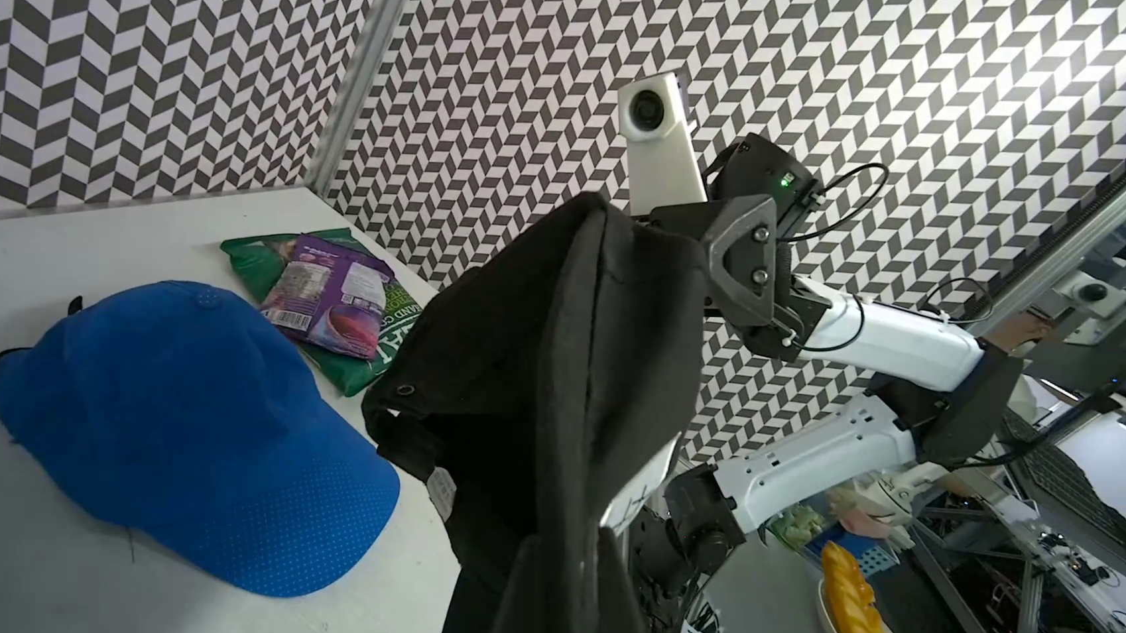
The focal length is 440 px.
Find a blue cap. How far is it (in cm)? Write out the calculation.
Location: (162, 403)
Opposite edges: (80, 311), (328, 583)
Size in pixels = sqrt((328 - 80)^2 + (583 - 311)^2) = 368 px
Real size ≈ 26.6 cm
Depth = focal length * real size / size in pixels = 440 * 26.6 / 368 = 31.8 cm
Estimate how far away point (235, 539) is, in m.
0.329
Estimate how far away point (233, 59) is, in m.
0.544
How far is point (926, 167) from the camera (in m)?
0.620
